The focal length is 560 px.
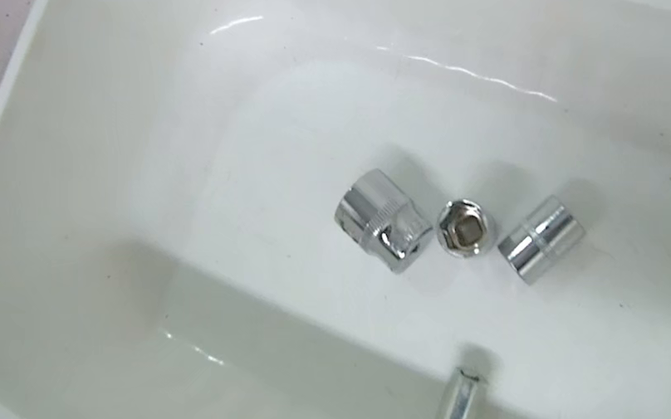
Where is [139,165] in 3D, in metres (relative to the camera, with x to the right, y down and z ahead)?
(-0.078, -0.018, 0.243)

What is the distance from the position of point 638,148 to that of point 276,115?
0.142 meters

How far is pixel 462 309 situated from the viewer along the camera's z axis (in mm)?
200

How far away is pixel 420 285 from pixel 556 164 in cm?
6.4

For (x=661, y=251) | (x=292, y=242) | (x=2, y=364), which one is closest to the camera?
(x=661, y=251)

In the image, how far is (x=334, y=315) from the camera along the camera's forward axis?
0.717 feet

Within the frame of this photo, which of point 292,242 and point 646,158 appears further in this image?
point 292,242

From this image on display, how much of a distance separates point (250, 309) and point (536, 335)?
4.42 inches

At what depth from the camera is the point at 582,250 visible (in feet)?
0.605

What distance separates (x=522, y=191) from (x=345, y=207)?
0.064 meters

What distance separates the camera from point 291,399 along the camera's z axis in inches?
8.90

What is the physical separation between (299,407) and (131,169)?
11.1cm

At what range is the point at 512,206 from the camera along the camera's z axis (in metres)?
0.196

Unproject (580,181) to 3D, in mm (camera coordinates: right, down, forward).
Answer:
(87, -9, 187)

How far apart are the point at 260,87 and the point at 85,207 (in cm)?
8.0

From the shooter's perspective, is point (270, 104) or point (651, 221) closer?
point (651, 221)

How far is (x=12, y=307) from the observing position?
0.689 feet

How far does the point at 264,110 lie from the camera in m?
0.240

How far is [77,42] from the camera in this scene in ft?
0.689

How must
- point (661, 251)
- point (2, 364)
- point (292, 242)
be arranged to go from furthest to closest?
point (292, 242) → point (2, 364) → point (661, 251)

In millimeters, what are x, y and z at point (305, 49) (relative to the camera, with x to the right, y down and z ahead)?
(-11, -63, 234)

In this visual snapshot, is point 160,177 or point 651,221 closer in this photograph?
point 651,221

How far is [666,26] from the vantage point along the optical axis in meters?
0.128
